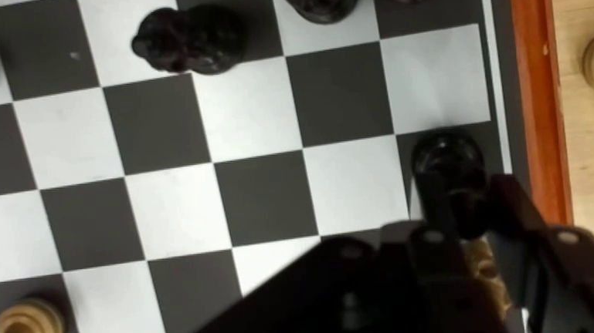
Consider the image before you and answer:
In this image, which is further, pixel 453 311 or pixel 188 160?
pixel 188 160

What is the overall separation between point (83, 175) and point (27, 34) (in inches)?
2.47

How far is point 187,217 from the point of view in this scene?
25.8 cm

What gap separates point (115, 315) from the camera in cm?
27.6

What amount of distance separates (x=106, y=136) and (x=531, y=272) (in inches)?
7.45

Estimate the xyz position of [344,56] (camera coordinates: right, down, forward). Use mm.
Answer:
(20, -45, 229)

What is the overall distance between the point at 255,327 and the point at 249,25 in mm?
160

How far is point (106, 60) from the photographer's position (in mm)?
247

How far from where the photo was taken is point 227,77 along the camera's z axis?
0.787 feet

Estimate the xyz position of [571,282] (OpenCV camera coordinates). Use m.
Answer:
(0.052, 0.022, 0.102)

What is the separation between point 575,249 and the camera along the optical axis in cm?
11.7

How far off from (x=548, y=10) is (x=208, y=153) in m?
0.153

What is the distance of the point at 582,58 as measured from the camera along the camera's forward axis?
23.0cm

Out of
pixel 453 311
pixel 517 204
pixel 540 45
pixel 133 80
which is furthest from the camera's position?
pixel 133 80

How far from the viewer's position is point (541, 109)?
0.729ft

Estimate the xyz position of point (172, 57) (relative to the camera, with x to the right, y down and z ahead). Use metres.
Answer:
(-0.039, -0.035, 0.186)

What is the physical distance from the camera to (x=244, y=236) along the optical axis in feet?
0.838

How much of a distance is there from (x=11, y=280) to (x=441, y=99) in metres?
0.211

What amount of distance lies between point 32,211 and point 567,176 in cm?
23.5

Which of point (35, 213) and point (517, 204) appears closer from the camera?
point (517, 204)

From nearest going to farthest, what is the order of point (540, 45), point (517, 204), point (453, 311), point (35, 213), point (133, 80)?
point (453, 311) < point (517, 204) < point (540, 45) < point (133, 80) < point (35, 213)

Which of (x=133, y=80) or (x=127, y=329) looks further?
(x=127, y=329)

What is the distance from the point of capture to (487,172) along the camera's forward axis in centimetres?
22.8
